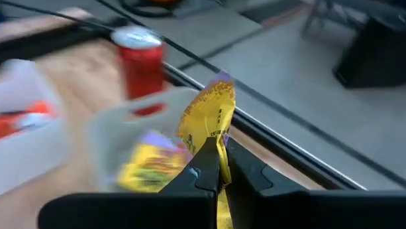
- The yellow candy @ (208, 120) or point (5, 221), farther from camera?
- The farther one is point (5, 221).
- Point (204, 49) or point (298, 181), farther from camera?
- The farther one is point (204, 49).
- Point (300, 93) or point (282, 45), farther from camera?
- The farther one is point (282, 45).
